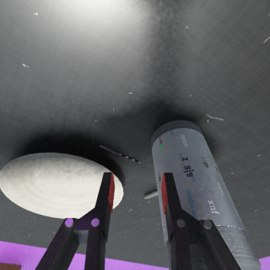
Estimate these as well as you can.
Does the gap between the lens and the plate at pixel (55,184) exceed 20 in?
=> no
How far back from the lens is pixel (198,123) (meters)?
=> about 0.236 m
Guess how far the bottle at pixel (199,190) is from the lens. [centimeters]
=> about 16.1 cm
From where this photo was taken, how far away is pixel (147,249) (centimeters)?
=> about 54.2 cm
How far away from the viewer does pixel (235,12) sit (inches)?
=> about 6.2 in
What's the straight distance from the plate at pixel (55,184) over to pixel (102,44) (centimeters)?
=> about 23.4 cm
